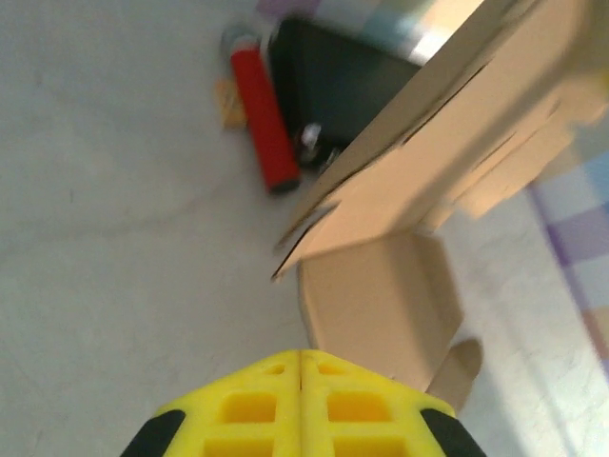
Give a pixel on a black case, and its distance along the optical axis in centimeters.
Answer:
(346, 81), 47.4 centimeters

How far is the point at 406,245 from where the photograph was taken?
45.4 centimetres

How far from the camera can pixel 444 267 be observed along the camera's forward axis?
0.509 meters

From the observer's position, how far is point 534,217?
2.292 feet

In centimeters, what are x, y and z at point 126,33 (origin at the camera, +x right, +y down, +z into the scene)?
(-19.8, -22.5, 42.4)

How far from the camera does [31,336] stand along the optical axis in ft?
0.909

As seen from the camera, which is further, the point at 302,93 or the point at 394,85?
the point at 394,85

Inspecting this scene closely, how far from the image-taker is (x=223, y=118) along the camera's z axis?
435 mm

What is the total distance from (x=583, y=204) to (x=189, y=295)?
2.464 ft

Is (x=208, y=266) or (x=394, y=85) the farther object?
(x=394, y=85)

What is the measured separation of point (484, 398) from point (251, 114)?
1.478 ft

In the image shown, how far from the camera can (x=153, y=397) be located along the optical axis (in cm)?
29.9

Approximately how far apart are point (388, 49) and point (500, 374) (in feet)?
1.588

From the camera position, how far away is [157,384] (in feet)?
0.997

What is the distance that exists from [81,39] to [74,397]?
1.165ft

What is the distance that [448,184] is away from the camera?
1.293 feet

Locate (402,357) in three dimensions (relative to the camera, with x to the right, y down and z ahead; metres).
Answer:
(0.102, 0.126, 0.368)

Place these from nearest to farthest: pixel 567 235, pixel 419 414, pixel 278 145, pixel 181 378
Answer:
pixel 419 414
pixel 181 378
pixel 278 145
pixel 567 235
